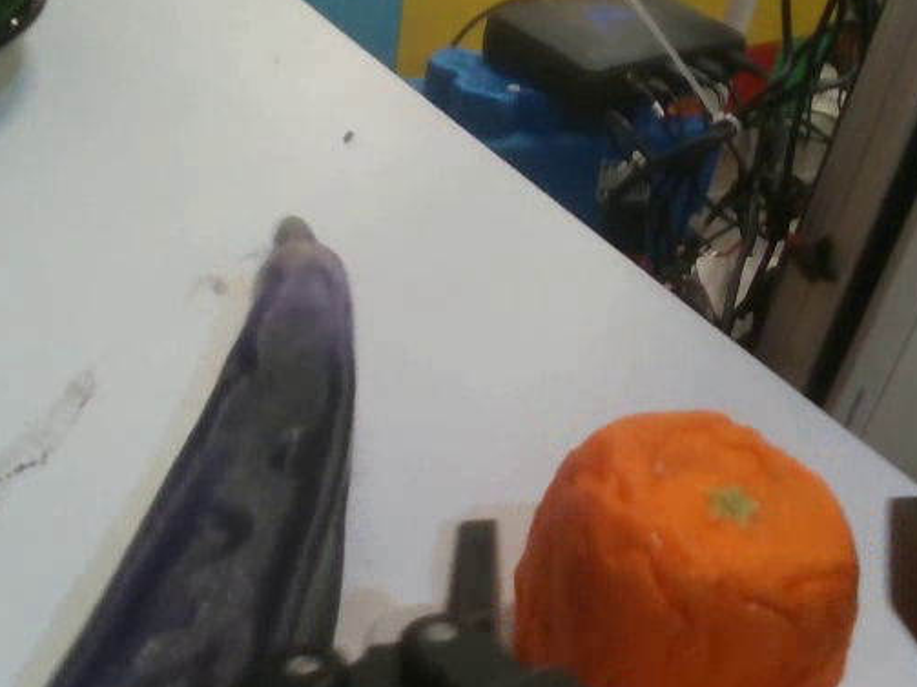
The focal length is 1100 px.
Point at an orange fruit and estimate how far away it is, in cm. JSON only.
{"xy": [686, 574], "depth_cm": 16.0}
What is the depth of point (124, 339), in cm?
28.1
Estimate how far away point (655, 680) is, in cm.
16.2
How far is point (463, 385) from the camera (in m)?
0.289
